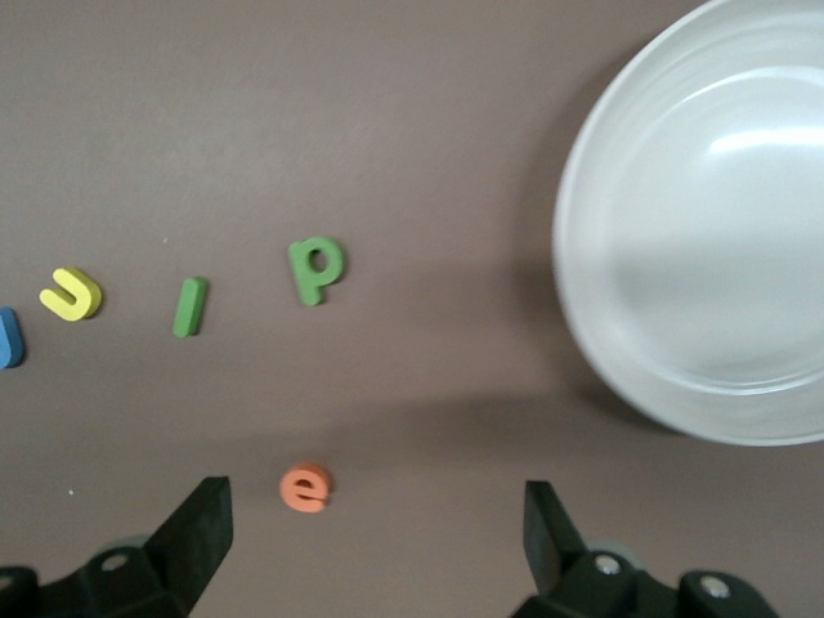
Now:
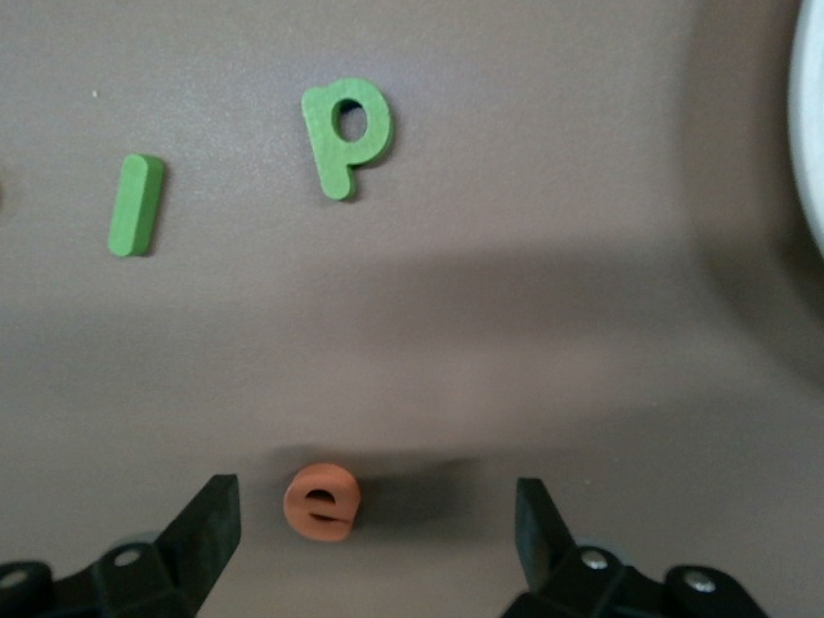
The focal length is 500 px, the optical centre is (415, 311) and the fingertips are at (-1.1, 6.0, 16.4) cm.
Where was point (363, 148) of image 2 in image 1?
[326, 276]
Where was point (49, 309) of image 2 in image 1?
[134, 367]
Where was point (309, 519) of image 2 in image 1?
[297, 498]
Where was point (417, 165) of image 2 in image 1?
[360, 284]
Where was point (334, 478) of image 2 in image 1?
[312, 472]
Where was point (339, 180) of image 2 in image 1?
[311, 295]
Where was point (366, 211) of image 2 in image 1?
[329, 311]
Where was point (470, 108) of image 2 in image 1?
[391, 253]
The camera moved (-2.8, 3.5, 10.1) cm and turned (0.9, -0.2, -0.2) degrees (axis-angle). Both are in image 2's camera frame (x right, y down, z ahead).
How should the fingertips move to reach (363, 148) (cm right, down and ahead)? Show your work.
Match in image 1: (326, 276)
Lens distortion: small
Without the rotation = (326, 276) rotated by (-0.9, 0.2, 0.2) degrees = (328, 284)
Shift in y = 284 − 148 = 136 px
Pixels from centre = 284 − 311 = -27 px
Depth = (focal length × move down − pixels from centre × move ahead) ÷ shift = (500 × 3.5 − (-27) × 10.1) ÷ 136 = (1750 − (-272.7)) ÷ 136 = 2022.7 ÷ 136 = 14.9 cm
Right of the camera = (x − centre x) × depth ÷ focal length = (363 − 415) × 14.9 ÷ 500 = -1.5 cm
Down from the camera = (y − centre y) × depth ÷ focal length = (148 − 311) × 14.9 ÷ 500 = -4.9 cm
From the fingertips = (right, down, depth) − fingertips = (-1.5, -4.9, 14.9) − (-1.1, 6.0, 16.4) = (-0.4, -10.9, -1.5) cm
Between the fingers? no
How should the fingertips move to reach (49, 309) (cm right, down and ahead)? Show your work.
Match in image 1: (134, 367)
Lens distortion: small
Without the rotation = (134, 367) rotated by (-0.9, 0.2, 0.2) degrees = (136, 374)
Shift in x = 136 − 49 = 87 px
Pixels from centre = 136 − 415 = -279 px
Depth = (focal length × move right − pixels from centre × move ahead) ÷ shift = (500 × (-2.8) − (-279) × 10.1) ÷ 87 = (-1400 − (-2817.9)) ÷ 87 = 1417.9 ÷ 87 = 16.3 cm
Right of the camera ≈ -12.1 cm
Down from the camera ≈ 0.0 cm
From the fingertips = (right, down, depth) − fingertips = (-12.1, 0.0, 16.3) − (-1.1, 6.0, 16.4) = (-11.0, -6.0, -0.1) cm
Between the fingers? no
